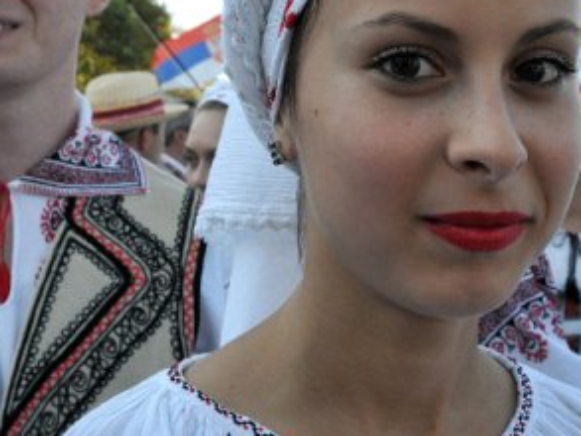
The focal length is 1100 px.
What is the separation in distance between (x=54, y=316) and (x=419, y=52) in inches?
48.5

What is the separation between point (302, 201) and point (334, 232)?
0.23 metres

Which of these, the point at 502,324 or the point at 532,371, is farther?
the point at 502,324

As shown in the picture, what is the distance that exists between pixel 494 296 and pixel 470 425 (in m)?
0.27

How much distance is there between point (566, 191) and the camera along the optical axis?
127cm

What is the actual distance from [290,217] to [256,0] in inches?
15.6

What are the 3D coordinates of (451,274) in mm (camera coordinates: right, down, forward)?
(174, 61, 1193)

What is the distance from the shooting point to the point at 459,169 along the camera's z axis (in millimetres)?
1162

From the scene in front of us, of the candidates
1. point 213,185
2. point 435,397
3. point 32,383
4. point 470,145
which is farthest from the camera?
point 32,383

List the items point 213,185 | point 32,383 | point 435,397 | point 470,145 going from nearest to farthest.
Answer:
point 470,145 < point 435,397 < point 213,185 < point 32,383

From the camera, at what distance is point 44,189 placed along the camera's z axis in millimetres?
2306

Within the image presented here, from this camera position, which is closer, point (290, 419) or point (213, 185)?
point (290, 419)

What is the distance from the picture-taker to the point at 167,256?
2.29 meters

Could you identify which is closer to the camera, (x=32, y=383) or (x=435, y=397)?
(x=435, y=397)

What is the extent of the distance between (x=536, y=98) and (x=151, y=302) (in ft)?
3.89

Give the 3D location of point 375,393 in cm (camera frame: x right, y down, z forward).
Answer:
(10, 21, 135)

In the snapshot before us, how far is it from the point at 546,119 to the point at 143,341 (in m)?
1.19

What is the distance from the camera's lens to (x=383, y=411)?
1356 millimetres

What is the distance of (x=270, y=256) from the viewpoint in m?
1.71

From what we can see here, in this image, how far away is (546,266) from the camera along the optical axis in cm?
239

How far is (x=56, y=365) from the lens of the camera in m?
2.16

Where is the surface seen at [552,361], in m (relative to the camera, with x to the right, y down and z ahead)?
(0.46, 0.25, 1.96)

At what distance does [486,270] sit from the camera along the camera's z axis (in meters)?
1.20
